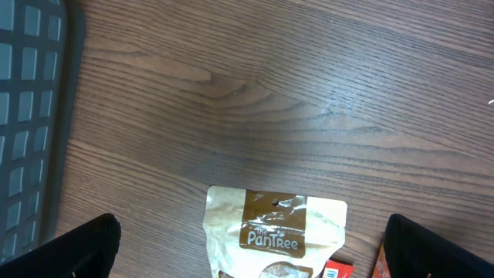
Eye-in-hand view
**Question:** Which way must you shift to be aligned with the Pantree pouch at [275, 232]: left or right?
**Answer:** right

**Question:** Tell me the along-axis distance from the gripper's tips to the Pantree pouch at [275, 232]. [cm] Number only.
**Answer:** 12.9

